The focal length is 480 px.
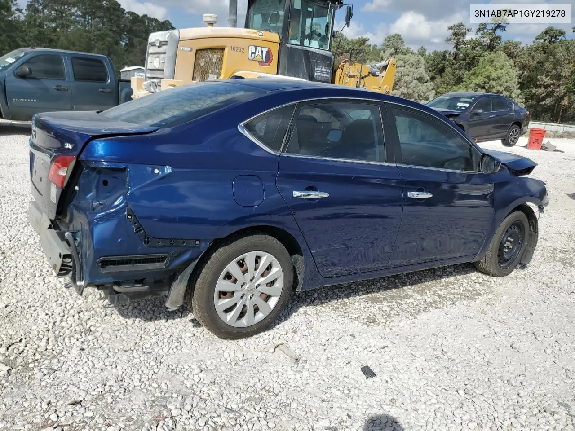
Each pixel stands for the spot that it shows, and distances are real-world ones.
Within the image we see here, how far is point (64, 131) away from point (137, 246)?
832mm

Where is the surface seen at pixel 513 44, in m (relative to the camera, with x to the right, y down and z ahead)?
(18.67, -14.14, 39.69)

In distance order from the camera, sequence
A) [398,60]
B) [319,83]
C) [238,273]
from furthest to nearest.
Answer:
[398,60], [319,83], [238,273]

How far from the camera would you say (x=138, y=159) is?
268cm

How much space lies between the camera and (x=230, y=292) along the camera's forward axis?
3.16 meters

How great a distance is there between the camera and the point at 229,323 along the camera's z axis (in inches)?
126

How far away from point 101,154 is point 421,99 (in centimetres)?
4075

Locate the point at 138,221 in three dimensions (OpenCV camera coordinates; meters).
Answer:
(-0.83, 0.03, 2.67)

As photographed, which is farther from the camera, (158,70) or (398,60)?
(398,60)

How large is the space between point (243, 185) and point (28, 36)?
3807 cm

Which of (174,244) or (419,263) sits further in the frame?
(419,263)

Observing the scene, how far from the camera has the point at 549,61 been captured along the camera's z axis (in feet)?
119

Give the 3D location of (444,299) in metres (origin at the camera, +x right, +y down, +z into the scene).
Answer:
(1.41, 0.76, 4.33)

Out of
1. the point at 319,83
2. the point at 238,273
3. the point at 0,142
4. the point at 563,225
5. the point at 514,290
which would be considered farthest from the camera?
the point at 0,142

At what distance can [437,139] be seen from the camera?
163 inches

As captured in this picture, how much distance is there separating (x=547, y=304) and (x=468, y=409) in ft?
6.77

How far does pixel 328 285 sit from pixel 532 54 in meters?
41.9

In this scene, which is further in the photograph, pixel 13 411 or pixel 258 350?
pixel 258 350

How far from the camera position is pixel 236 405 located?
269 centimetres

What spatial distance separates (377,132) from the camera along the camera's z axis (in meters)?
3.73

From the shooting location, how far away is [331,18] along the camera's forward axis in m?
10.3

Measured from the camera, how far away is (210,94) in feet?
11.4

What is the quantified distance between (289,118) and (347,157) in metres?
0.54
